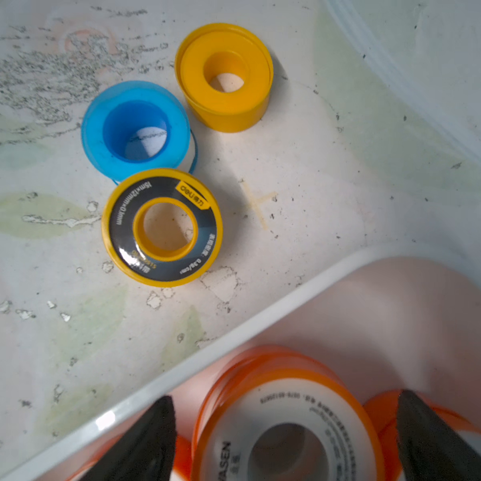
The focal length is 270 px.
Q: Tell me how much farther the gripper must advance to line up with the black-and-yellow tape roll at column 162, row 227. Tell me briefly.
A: 8.6 cm along the approach axis.
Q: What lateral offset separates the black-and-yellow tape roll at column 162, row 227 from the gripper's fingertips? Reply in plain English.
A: 7.0 cm left to line up with the black-and-yellow tape roll at column 162, row 227.
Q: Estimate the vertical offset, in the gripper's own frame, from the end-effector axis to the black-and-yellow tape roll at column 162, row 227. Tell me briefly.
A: Shift 2.7 cm up.
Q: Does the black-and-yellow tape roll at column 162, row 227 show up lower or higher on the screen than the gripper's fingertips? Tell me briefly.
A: In the 2D image, the black-and-yellow tape roll at column 162, row 227 appears higher than the gripper's fingertips.
